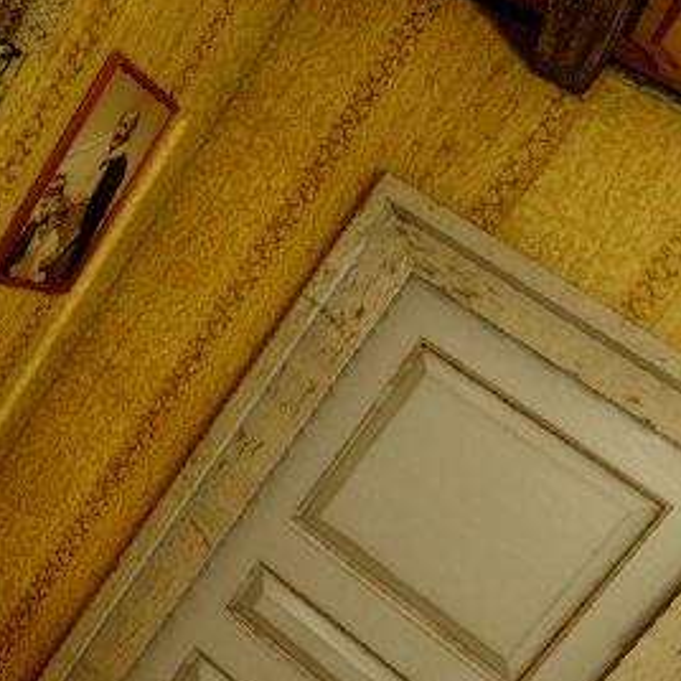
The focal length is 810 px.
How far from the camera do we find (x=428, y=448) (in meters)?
2.51

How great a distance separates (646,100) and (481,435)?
101 cm

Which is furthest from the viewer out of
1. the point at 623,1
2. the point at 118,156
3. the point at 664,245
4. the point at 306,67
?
the point at 306,67

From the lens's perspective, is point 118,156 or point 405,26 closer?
point 118,156

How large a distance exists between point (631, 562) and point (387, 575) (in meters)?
0.67

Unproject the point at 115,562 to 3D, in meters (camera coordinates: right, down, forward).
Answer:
(-0.76, 0.74, 2.59)

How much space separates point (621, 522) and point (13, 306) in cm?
179

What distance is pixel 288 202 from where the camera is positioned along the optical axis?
8.33 feet

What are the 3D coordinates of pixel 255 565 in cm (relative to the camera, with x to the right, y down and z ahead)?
(-29, 73, 258)

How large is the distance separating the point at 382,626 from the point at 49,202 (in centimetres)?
159

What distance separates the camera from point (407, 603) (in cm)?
252

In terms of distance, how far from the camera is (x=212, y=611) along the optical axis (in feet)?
8.48

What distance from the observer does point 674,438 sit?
2.37 m

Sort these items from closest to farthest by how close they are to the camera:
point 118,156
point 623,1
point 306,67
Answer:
point 623,1, point 118,156, point 306,67

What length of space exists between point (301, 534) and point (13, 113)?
1.52 metres

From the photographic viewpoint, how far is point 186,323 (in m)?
2.57

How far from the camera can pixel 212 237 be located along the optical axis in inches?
101

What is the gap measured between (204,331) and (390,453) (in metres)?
0.69

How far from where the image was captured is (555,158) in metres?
2.44

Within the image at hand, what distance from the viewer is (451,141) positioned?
8.13ft

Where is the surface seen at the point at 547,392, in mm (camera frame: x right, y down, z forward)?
(565, 157, 2466)

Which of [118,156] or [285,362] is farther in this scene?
[285,362]
